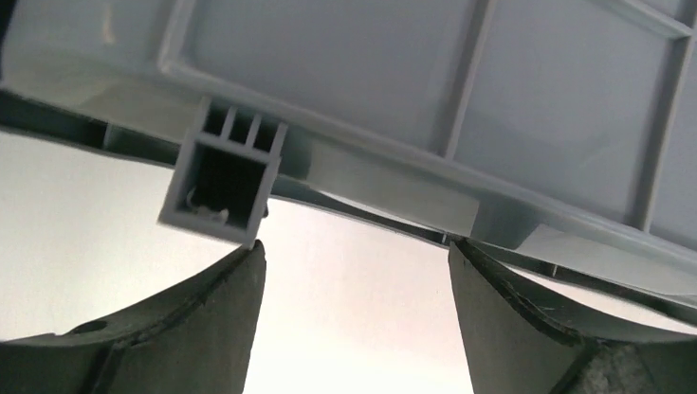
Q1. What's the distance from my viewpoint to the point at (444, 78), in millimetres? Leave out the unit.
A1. 109

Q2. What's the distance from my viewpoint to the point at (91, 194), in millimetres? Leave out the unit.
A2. 211

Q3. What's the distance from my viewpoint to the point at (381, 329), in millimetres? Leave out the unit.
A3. 250

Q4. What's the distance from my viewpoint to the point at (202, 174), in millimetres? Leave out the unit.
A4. 93

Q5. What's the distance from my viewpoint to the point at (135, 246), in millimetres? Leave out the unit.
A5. 217

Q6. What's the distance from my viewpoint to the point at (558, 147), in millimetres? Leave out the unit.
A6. 121

